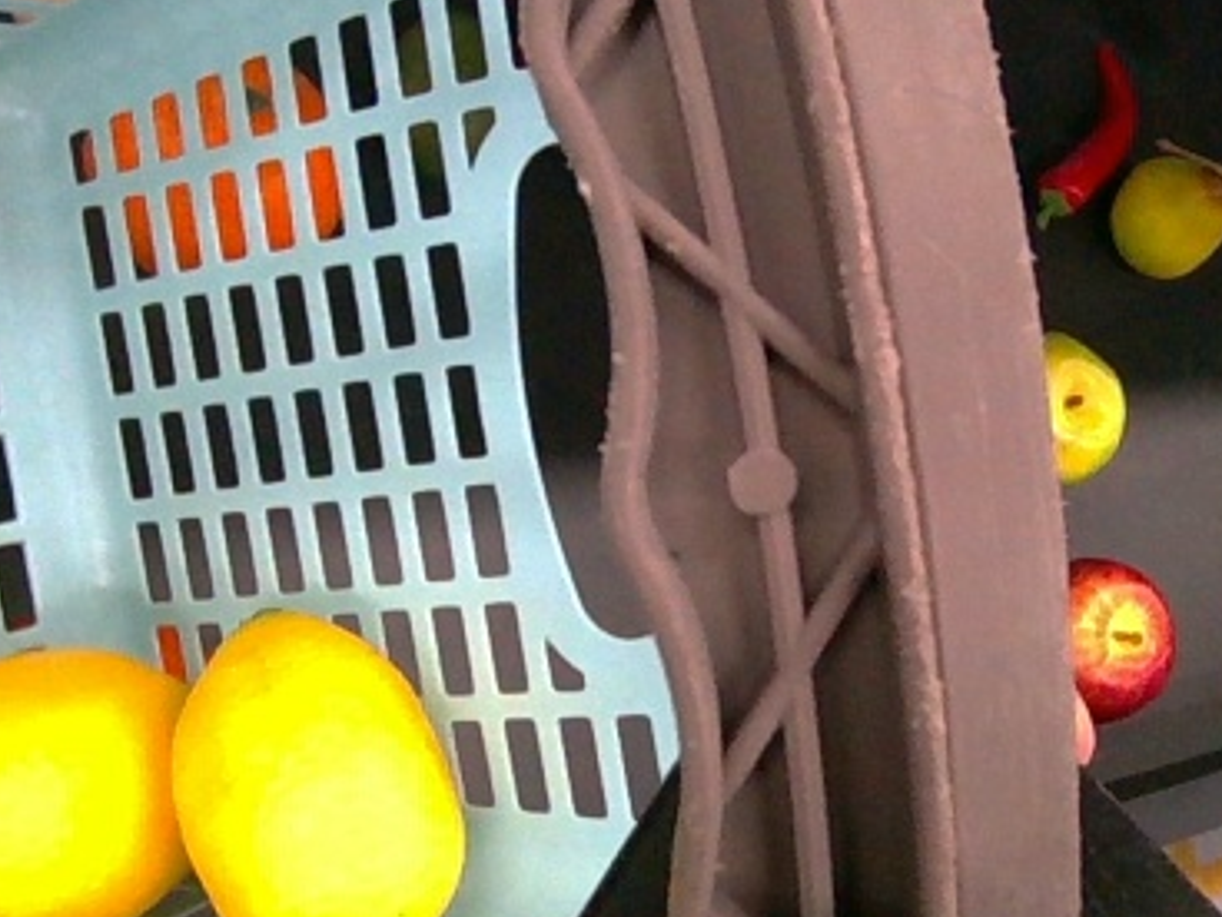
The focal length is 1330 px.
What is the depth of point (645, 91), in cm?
7.2
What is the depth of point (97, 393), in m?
0.336
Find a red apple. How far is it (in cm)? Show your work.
Location: (1124, 639)
Endpoints: (1122, 566), (1122, 715)
Span in pixels = 715 - 566 = 149 px
True span: about 7.3 cm
Distance = focal length * true span / span in pixels = 1330 * 7.3 / 149 = 65.2 cm
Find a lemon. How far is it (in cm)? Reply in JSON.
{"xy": [1, 828], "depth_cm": 26.4}
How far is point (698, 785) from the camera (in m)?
0.068
